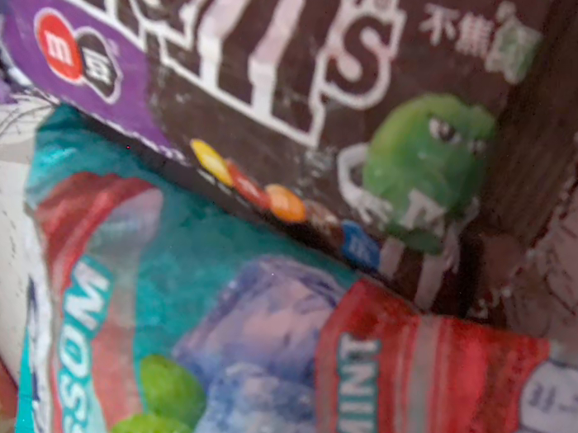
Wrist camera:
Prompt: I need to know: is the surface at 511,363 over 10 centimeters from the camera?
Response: no

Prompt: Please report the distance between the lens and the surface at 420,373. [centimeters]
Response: Looks like 6.6 centimeters.

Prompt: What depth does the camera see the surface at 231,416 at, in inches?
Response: 3.2 inches or so.

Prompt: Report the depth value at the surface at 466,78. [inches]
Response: About 2.7 inches from the camera.

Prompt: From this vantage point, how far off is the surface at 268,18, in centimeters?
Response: It's 8.5 centimeters away.

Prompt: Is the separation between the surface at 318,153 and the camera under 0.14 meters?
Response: yes

